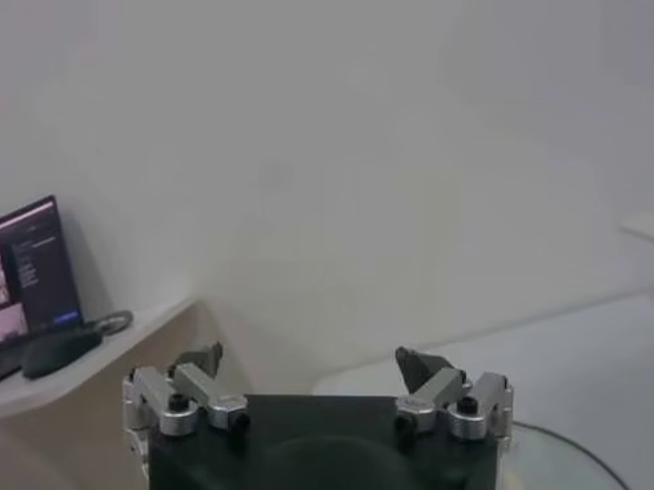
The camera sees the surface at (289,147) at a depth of 0.705 meters.
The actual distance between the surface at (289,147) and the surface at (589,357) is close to 0.500 meters.
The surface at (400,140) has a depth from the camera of 0.674 meters.
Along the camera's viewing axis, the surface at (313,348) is 0.761 meters out.
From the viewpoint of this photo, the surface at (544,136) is 0.640 meters away.
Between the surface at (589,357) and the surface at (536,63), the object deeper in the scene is the surface at (536,63).
